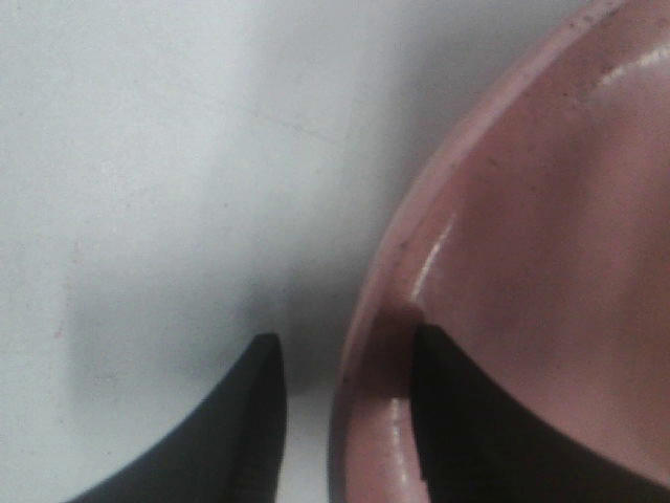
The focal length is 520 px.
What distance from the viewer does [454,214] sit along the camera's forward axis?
10.4 centimetres

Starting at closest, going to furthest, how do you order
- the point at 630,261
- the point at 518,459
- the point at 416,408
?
the point at 518,459
the point at 416,408
the point at 630,261

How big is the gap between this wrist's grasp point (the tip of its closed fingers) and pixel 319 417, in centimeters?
1.1

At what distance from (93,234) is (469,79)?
8.4 centimetres

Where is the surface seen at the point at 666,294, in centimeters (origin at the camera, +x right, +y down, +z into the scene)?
(7.1, 1.4, 11.4)

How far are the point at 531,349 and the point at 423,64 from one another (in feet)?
0.211

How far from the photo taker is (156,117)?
0.104 m

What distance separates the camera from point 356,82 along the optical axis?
10.4 cm

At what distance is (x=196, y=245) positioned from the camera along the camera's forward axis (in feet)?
0.358

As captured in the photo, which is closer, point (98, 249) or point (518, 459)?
point (518, 459)

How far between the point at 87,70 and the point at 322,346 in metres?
0.075

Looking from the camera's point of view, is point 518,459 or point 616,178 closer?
point 518,459

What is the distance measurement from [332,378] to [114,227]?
0.058m

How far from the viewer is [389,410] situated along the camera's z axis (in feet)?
0.359

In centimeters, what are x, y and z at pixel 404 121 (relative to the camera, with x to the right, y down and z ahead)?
(1.4, -2.3, 10.8)

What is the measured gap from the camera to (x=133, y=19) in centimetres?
10.1

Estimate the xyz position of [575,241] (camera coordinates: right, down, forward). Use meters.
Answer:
(0.049, 0.002, 0.109)

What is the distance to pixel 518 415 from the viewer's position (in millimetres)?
80

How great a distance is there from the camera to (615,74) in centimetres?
10.6

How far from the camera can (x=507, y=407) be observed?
0.082 metres

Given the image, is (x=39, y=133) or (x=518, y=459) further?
(x=39, y=133)

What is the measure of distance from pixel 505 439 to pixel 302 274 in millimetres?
54

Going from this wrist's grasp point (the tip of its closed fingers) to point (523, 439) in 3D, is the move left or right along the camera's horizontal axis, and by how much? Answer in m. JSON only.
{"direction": "right", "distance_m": 0.022}

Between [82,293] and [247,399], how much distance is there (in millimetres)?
49

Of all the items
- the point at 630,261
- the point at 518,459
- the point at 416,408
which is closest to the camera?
the point at 518,459

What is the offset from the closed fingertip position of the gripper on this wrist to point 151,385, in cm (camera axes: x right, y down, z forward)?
(-4.6, -0.5, 0.1)
